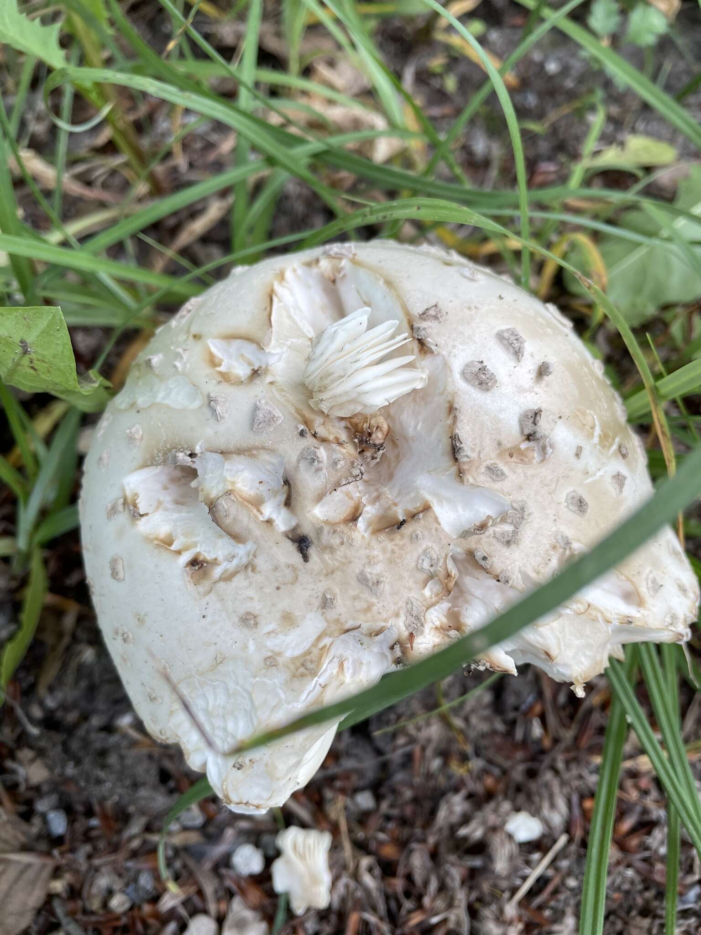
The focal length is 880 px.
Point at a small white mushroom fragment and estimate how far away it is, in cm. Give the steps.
Position in the image: (303, 868)
Edge pixels: (299, 827), (306, 911)
Apparent size = √((306 − 299)² + (911 − 827)²) = 84 px
Actual size ≈ 1.5 cm
Depth = focal length × actual size / apparent size = 880 × 1.5 / 84 = 15.7 cm
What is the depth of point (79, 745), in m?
0.166
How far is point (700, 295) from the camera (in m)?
0.171
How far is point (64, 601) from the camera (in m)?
0.174
